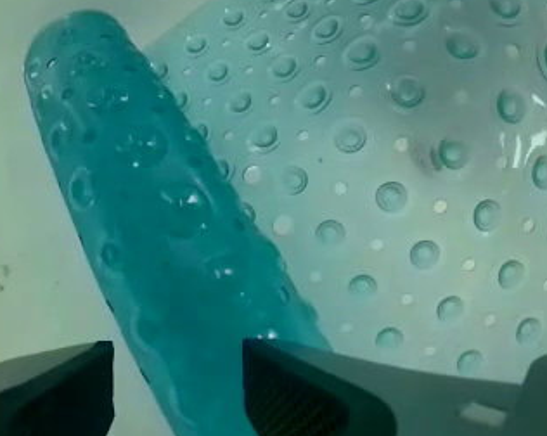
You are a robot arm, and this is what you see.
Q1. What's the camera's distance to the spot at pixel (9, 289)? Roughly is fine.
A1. 12 centimetres

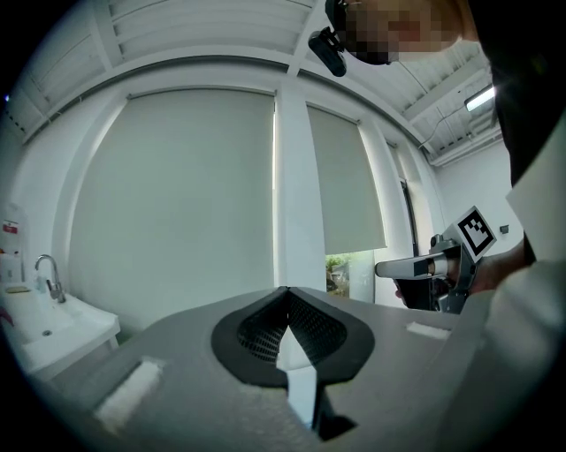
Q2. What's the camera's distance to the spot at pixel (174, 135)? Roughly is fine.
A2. 63 centimetres

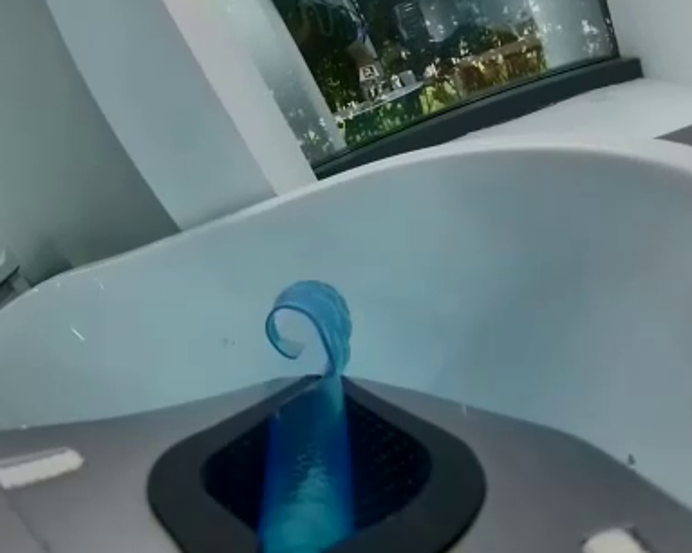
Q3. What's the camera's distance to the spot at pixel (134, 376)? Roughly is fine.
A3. 52 centimetres

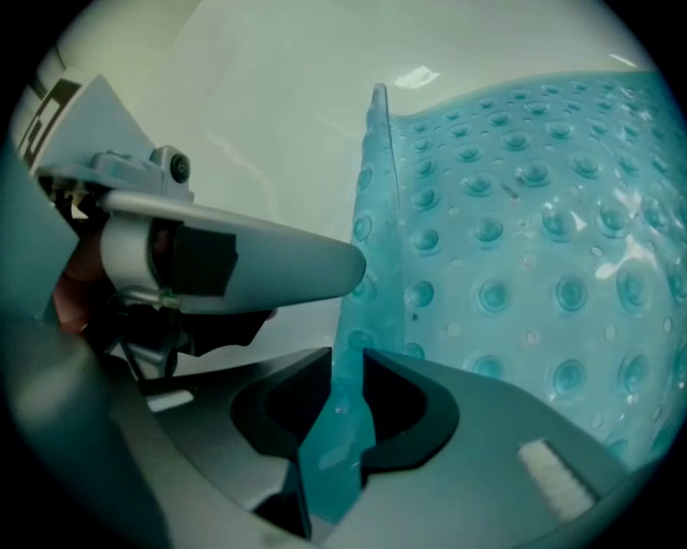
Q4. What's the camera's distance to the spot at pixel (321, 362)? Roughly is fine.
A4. 9 centimetres

